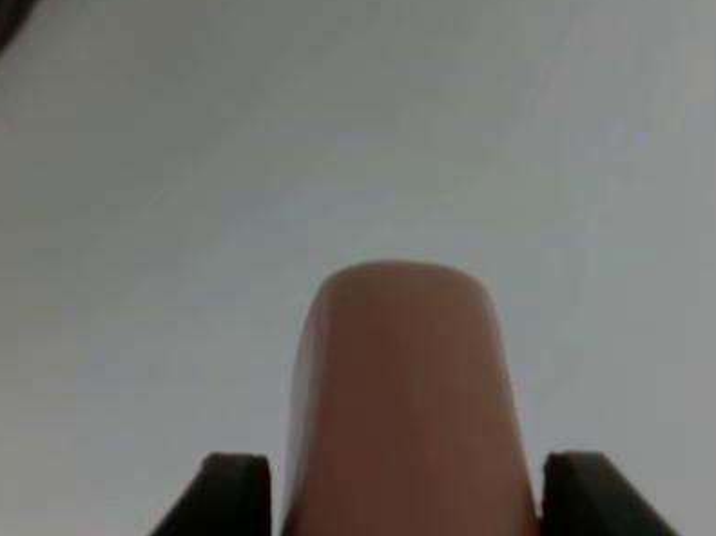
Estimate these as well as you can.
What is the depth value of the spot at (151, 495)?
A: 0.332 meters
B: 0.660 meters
A
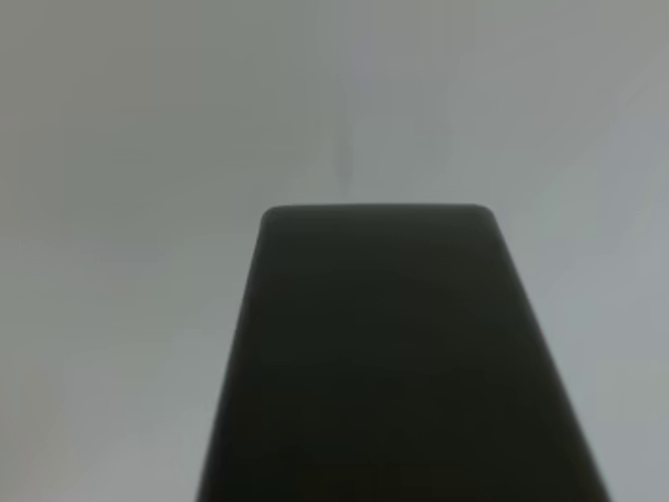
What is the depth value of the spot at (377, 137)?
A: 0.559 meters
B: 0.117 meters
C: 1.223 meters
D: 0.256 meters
D
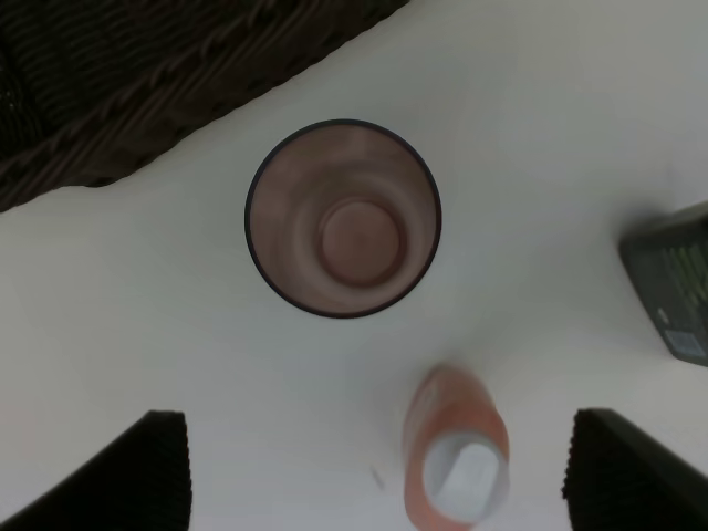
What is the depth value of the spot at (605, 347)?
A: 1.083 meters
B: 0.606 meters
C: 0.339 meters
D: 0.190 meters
C
